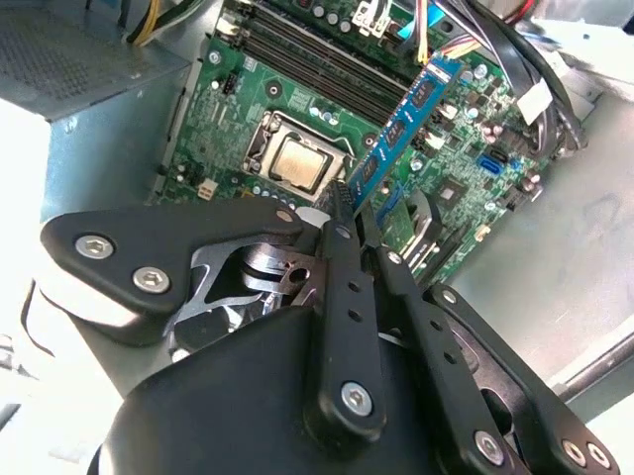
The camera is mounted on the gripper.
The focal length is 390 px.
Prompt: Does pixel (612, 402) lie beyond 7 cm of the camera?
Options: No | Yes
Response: Yes

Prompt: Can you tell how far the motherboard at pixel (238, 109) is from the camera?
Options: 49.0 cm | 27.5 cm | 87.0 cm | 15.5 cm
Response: 27.5 cm

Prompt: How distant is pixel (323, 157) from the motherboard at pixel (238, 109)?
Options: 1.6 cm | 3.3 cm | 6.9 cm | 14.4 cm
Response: 6.9 cm

